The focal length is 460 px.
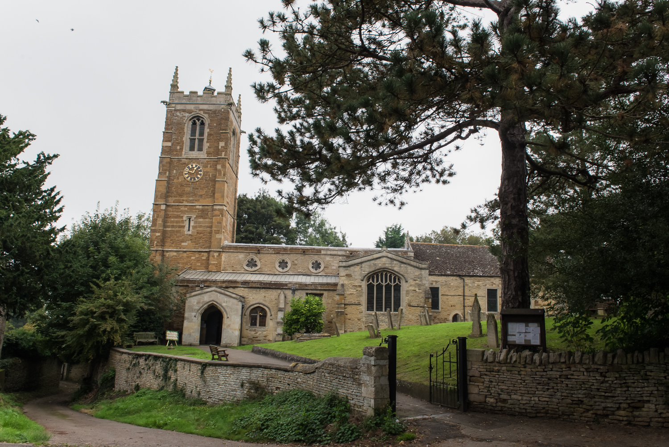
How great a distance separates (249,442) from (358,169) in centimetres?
620

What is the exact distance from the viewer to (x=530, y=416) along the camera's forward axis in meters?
8.35

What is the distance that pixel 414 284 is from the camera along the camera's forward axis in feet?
91.6

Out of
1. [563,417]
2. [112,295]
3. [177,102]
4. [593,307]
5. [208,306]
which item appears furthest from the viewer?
[177,102]

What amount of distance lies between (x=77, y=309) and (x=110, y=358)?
113 inches

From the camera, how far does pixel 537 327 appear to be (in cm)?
884

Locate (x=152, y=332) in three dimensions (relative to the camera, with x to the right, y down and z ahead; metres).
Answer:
(-9.57, 5.69, 23.95)

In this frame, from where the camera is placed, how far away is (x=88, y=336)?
64.6 feet

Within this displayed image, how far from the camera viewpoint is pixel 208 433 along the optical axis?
10.8 m

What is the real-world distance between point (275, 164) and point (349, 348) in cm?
923

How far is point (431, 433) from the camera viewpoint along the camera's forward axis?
7.66 m

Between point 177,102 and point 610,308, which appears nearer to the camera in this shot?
point 610,308

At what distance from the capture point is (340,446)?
8.07 meters

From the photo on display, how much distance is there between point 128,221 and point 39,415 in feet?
40.0

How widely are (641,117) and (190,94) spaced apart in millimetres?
33018

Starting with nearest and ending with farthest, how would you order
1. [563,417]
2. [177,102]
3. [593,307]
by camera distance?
[563,417], [593,307], [177,102]

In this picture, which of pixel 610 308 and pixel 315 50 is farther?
pixel 315 50

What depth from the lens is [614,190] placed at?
29.2ft

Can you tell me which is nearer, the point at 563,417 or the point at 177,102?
the point at 563,417

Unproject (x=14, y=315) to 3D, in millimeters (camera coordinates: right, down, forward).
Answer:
(-12870, 3700, 18359)

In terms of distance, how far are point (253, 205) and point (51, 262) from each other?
29179 mm

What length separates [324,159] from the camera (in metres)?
9.89

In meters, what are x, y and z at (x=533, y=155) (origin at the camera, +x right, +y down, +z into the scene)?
(6.26, -2.14, 14.36)
